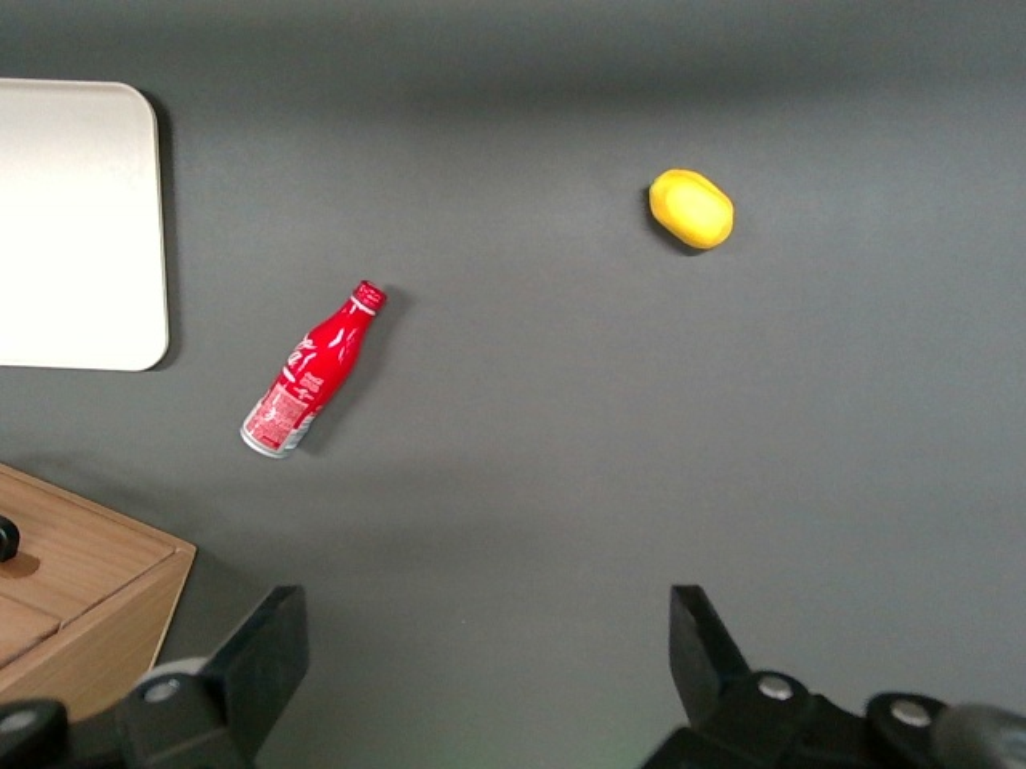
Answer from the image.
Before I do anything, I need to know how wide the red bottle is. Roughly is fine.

5 cm

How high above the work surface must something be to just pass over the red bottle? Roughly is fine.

5 cm

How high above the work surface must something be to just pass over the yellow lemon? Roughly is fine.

5 cm

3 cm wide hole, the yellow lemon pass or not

no

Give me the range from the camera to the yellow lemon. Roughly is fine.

53 cm

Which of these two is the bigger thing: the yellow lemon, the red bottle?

the red bottle

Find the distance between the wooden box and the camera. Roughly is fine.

51 cm

